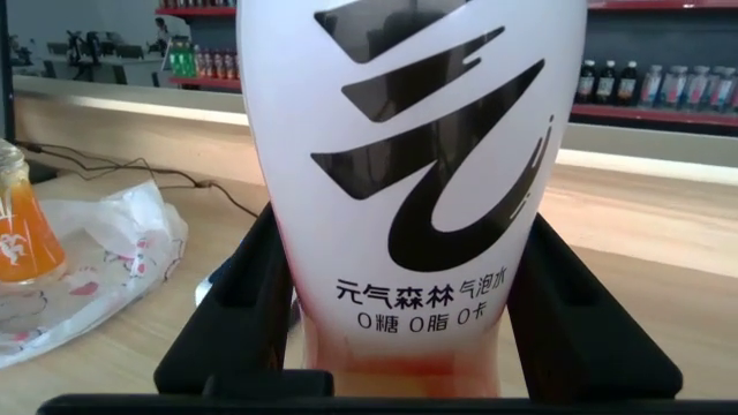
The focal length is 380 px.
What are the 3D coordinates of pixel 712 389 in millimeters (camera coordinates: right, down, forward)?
(326, 172, 352)

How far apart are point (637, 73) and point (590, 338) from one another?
6.477 ft

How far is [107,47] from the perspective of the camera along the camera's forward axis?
3713mm

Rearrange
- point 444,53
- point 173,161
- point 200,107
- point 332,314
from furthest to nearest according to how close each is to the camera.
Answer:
point 173,161
point 200,107
point 332,314
point 444,53

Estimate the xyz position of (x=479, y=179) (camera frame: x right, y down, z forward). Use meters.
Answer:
(0.020, -0.005, 0.066)

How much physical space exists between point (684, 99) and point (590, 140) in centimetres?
150.1

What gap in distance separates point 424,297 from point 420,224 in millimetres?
18

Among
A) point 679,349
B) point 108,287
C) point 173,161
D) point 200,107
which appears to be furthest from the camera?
point 173,161

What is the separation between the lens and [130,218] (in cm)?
56.5

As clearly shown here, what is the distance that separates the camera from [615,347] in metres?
0.067

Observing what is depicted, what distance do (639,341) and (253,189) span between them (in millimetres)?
737

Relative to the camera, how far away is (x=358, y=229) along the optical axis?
7.1 centimetres

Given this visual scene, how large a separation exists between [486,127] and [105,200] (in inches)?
27.34

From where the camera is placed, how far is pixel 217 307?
77 mm

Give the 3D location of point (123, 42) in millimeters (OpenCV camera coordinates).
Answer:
(-2504, -1704, 3864)

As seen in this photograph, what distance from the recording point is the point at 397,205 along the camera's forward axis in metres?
0.067

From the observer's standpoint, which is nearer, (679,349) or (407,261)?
(407,261)

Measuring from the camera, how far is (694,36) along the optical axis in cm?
156.4

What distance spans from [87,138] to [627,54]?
2.096 m

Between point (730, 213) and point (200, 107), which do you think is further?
point (200, 107)

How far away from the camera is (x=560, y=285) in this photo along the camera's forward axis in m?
0.085

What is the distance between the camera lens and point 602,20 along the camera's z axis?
5.469ft

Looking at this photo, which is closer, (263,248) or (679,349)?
(263,248)
